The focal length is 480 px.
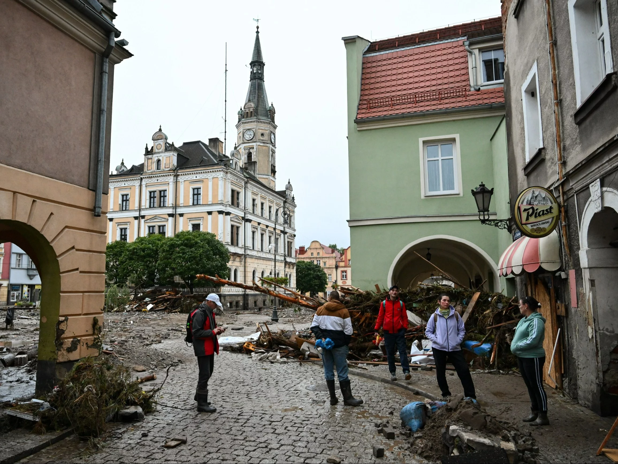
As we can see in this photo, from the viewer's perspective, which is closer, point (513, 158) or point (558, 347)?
point (558, 347)

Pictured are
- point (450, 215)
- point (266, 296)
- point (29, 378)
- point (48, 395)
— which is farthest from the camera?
point (266, 296)

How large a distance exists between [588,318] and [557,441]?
78.9 inches

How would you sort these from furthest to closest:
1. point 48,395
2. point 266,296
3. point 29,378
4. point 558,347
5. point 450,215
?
point 266,296
point 450,215
point 29,378
point 558,347
point 48,395

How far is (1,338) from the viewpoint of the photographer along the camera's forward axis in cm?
1786

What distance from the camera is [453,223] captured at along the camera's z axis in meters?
13.9

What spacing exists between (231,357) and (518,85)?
10011mm

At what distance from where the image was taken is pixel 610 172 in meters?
5.80

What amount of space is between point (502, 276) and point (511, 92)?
4798 millimetres

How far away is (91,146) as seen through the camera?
324 inches

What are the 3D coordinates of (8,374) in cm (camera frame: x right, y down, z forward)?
(-649, 307, 1029)

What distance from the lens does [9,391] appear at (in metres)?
8.38

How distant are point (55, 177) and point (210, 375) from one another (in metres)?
4.01

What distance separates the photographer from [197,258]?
146 feet

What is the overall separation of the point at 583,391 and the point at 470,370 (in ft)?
11.6

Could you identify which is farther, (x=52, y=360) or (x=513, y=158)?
(x=513, y=158)

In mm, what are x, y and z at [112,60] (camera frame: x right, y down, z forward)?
(-3606, -3156, 8758)

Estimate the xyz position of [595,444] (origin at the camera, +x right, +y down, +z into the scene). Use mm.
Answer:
(3207, 2370, 5332)

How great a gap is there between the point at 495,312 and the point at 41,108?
996 centimetres

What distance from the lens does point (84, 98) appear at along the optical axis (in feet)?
26.7

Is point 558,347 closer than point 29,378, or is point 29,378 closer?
point 558,347

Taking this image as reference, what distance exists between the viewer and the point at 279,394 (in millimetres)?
8586

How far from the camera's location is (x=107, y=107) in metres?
8.62
